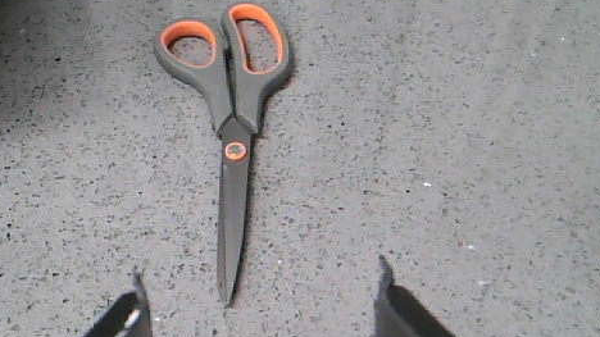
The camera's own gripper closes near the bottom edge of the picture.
Prompt: Fingertips to the scissors at <228, 113>, what's the distance? I need it in mm. Answer in a sentence.
Response: Distance from the claw tips to the scissors at <228, 113> is estimated at 220 millimeters.

